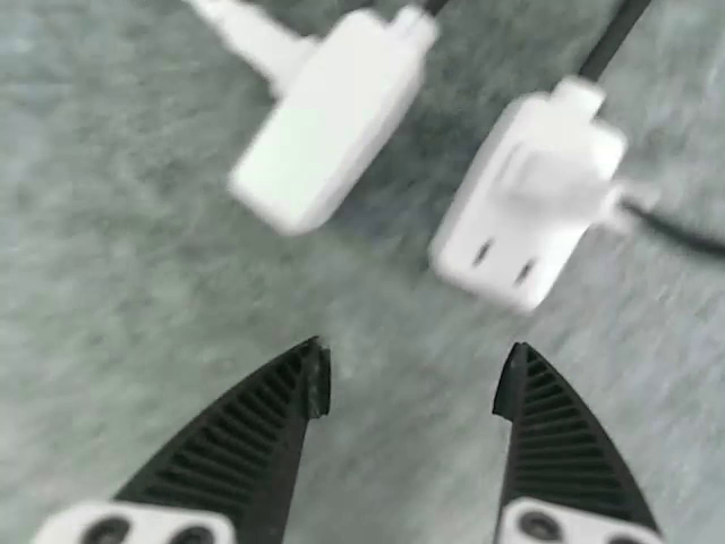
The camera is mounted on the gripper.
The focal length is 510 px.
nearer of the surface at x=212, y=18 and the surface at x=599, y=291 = surface at x=212, y=18
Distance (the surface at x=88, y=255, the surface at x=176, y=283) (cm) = 2.8
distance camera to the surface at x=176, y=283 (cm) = 16.2
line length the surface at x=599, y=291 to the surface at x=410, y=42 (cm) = 9.5
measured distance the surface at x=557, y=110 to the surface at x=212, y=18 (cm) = 8.3
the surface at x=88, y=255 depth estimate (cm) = 16.0
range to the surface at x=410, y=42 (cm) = 11.5
